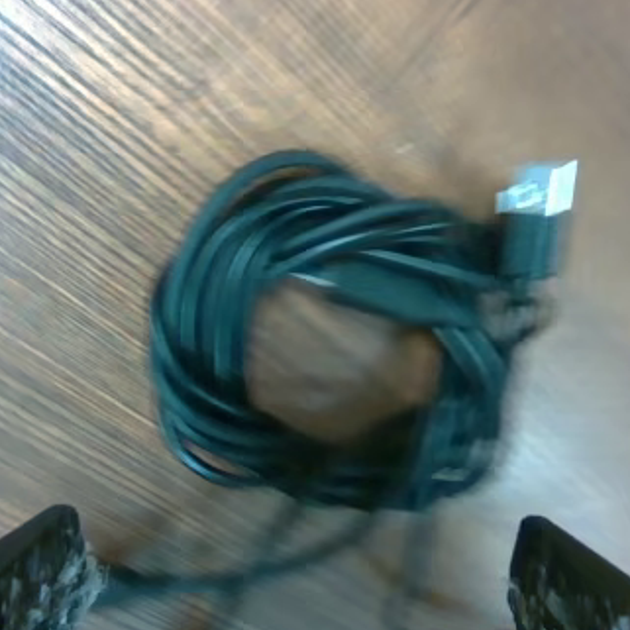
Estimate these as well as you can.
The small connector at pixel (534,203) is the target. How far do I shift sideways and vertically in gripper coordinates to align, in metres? 0.063 m right and 0.024 m up
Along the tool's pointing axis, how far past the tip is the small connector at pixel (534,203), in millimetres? 100 mm
